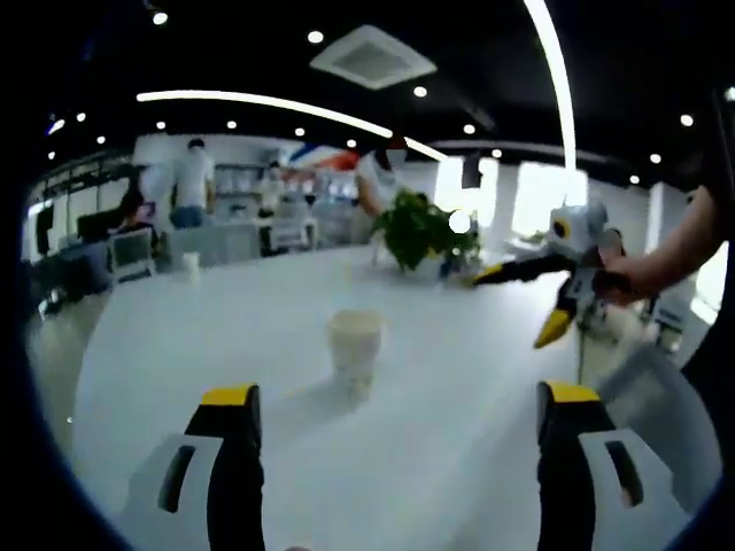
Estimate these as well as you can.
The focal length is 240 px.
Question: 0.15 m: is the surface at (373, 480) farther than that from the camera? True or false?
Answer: true

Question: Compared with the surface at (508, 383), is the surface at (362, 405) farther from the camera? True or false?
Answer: false

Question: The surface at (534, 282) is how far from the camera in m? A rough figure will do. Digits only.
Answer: 1.06

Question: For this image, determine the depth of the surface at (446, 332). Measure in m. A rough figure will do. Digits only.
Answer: 0.53

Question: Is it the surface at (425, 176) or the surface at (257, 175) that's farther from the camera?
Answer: surface at (425, 176)

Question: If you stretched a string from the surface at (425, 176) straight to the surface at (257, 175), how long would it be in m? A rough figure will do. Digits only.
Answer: 3.77

